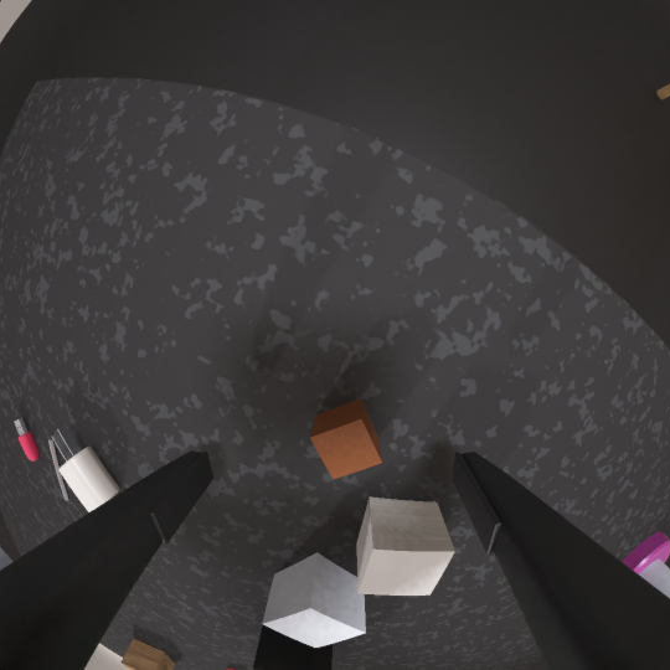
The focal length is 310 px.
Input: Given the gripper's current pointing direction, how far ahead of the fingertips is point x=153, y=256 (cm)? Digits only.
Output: 1.9
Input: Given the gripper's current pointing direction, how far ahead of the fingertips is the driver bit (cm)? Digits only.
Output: 1.6
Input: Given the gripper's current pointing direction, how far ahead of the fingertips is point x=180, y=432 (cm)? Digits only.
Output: 2.0
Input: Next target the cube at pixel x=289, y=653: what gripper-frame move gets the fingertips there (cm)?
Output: left 3.8, down 16.9, back 0.3
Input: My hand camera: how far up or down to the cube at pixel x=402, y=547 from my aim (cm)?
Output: down 3.2
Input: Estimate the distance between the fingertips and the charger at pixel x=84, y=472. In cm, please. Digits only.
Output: 14.2
